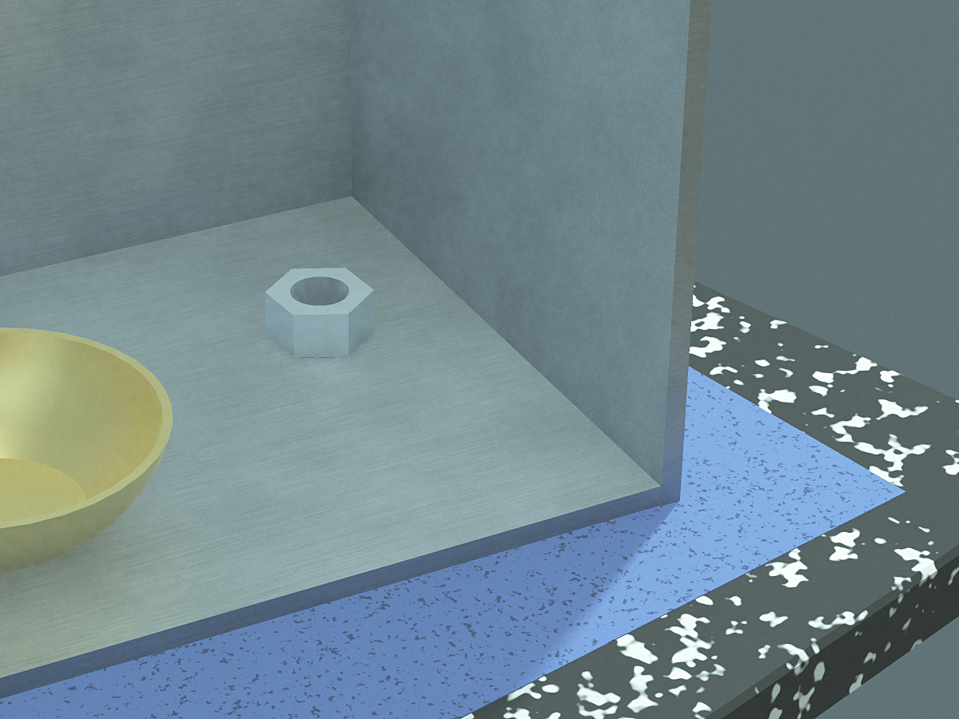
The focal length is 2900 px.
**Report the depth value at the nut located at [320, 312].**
38.3 inches

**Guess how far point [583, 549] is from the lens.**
35.4 inches

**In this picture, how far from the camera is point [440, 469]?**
36.3 inches

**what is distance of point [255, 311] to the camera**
39.7 inches

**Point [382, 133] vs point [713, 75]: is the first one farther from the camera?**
No

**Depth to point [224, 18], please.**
40.2 inches

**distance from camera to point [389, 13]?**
40.0 inches

